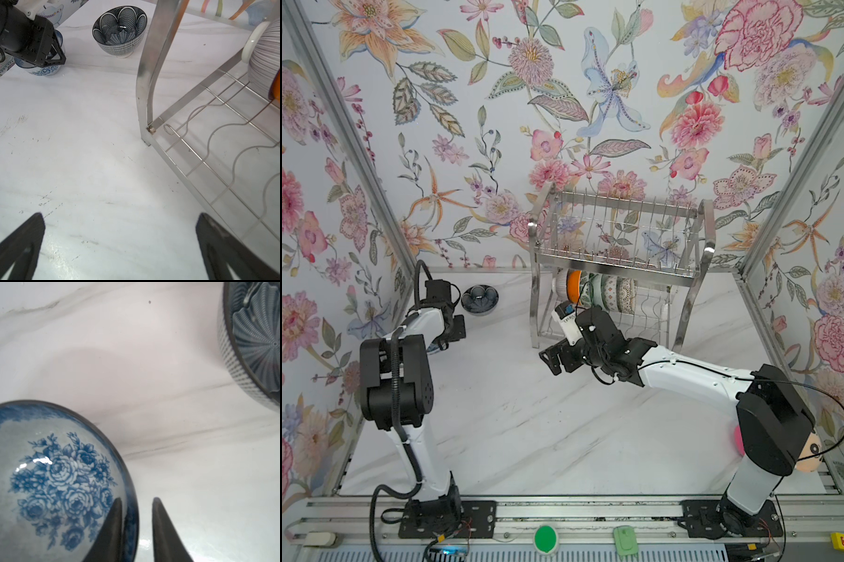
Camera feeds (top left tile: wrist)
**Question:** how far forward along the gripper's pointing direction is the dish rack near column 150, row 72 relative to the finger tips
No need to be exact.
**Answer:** 3 in

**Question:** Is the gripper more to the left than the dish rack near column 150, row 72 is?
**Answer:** Yes

